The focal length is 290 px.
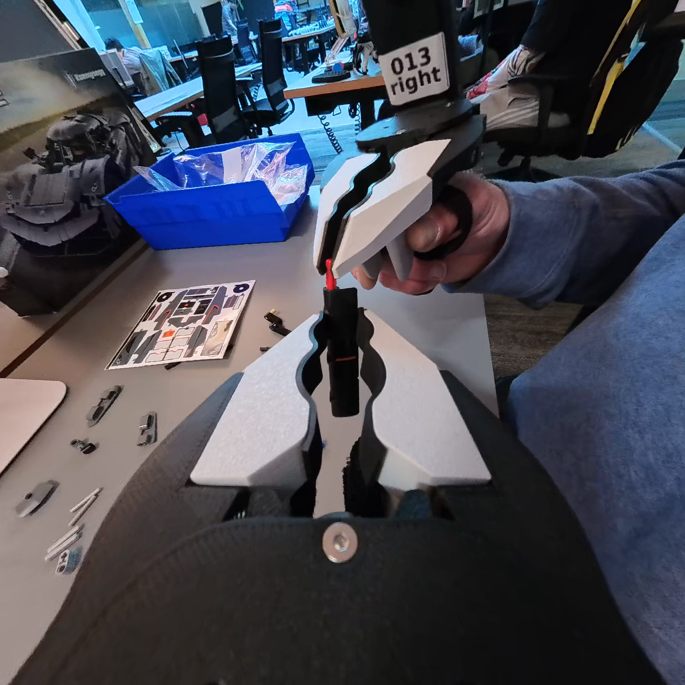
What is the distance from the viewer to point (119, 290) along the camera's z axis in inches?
18.41

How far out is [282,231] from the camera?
1.537 feet

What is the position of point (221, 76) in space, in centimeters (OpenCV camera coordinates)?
(-79.2, -173.5, 187.2)

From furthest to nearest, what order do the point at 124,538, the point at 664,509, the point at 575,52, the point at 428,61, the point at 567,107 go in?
the point at 567,107
the point at 575,52
the point at 428,61
the point at 664,509
the point at 124,538

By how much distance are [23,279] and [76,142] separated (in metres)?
0.243

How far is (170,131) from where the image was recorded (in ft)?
6.442

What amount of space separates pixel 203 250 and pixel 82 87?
1.040ft

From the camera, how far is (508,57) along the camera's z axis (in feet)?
4.381

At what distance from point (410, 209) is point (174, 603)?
14.4 centimetres

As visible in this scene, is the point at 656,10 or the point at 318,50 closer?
the point at 656,10

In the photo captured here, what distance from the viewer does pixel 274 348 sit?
0.344 ft

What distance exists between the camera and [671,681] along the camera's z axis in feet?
0.328

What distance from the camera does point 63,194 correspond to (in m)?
0.454

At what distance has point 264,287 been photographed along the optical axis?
0.409m

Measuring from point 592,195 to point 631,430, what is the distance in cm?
17.2

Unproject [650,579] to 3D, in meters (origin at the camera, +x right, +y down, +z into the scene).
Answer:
(0.108, 0.083, 0.101)

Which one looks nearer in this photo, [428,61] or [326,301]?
[326,301]
